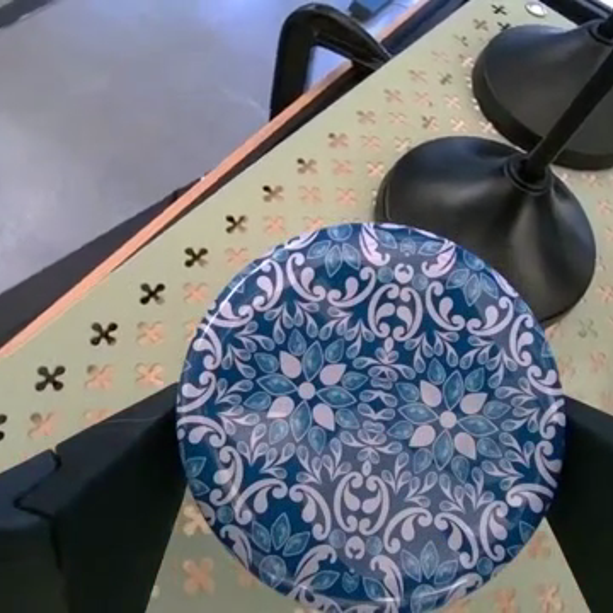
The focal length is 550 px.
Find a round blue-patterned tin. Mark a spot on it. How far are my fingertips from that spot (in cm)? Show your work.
Where the fingertips would meet: pixel (356, 408), depth ≈ 11.0 cm
Round blue-patterned tin: pixel (372, 409), depth ≈ 8.3 cm
Forward = object depth - fingertip depth = 8.3 - 11.0 = -2.7 cm
Right of the fingertips ≈ 0.0 cm
Down from the fingertips ≈ -0.4 cm
Total distance = √(forward² + right² + down²) = √((-2.7)² + 0.0² + (-0.4)²) = 2.7 cm
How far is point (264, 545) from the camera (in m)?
0.079
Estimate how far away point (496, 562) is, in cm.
7.8
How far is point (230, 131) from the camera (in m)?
1.494
